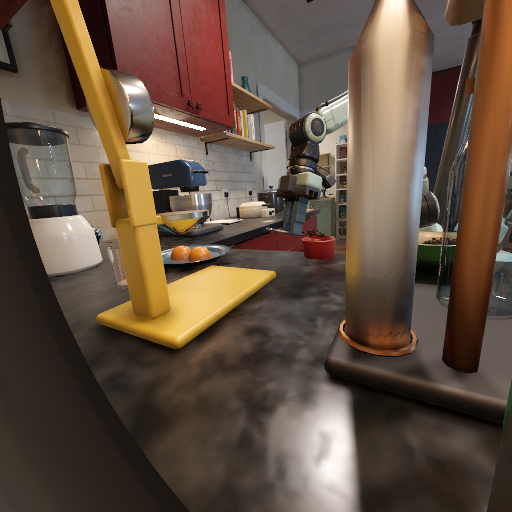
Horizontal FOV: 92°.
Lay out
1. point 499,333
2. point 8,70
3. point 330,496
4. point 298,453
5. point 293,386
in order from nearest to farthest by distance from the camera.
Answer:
point 330,496 → point 298,453 → point 293,386 → point 499,333 → point 8,70

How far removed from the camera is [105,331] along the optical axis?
13.53 inches

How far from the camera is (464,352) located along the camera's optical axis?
194mm

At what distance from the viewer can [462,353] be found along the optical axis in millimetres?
195

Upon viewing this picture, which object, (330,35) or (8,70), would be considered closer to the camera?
(8,70)

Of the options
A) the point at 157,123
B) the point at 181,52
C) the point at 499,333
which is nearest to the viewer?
the point at 499,333

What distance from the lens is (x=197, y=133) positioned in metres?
1.681

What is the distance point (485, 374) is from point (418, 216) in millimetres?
134

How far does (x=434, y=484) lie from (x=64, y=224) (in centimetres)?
80.4

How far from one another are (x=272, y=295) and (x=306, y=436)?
0.254m

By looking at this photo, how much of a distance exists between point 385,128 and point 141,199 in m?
0.262

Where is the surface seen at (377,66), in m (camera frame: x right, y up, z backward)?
(0.088, 0.137, -0.179)

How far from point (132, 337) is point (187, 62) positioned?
1428 mm

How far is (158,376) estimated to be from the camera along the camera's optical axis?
0.809 feet

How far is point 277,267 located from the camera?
0.578 m

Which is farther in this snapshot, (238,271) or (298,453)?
(238,271)

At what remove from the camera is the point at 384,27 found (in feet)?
0.571

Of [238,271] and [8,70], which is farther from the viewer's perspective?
[8,70]

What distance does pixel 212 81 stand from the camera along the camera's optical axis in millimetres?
1424

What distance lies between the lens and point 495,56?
15.0cm

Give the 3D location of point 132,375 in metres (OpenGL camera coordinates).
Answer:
(-0.125, -0.121, -0.251)

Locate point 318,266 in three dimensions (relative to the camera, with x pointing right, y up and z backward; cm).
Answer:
(14.1, -2.4, -56.2)

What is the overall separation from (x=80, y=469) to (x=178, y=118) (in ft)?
5.190
